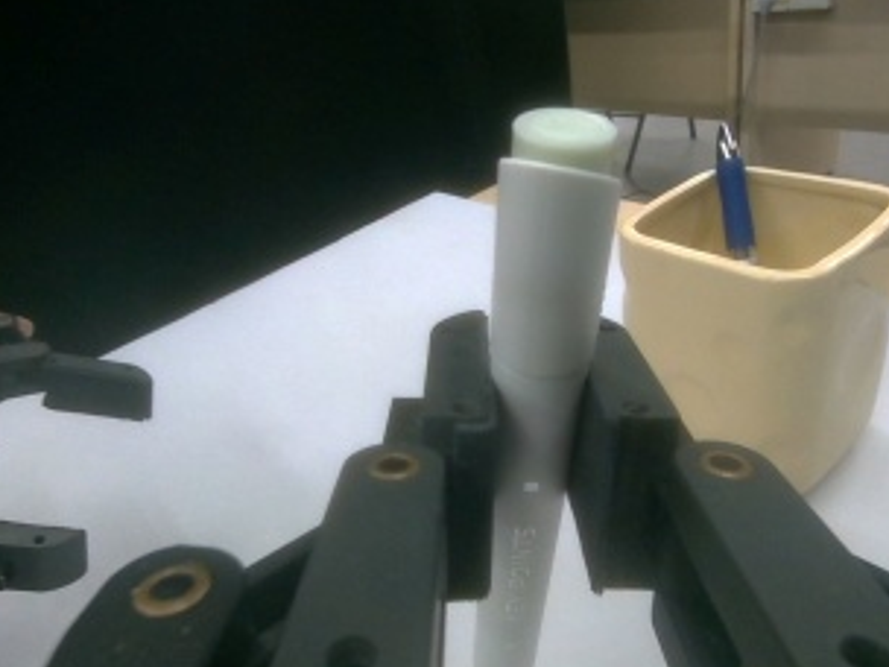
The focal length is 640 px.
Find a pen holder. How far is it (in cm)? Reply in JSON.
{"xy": [758, 337], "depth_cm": 21.4}
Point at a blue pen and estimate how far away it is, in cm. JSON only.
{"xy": [729, 165], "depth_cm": 26.9}
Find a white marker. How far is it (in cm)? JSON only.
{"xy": [557, 182], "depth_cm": 7.0}
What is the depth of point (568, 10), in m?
1.81
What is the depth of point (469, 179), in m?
1.51
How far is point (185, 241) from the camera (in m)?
0.97
